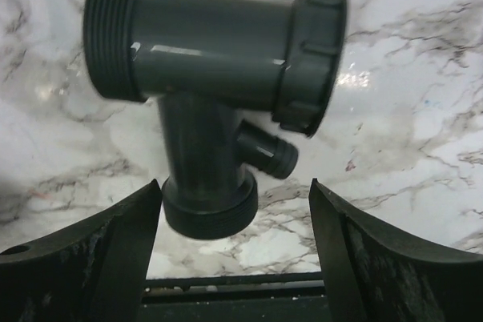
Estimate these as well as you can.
**Question:** How far ahead, along the approach direction, is the dark grey branched pipe fitting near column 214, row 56 from the gripper fingers? Roughly is fine.
**Answer:** 0.03 meters

**Question:** pointing line of jaws within 0.02 meters of the dark grey branched pipe fitting
1: No
2: Yes
**Answer:** 1

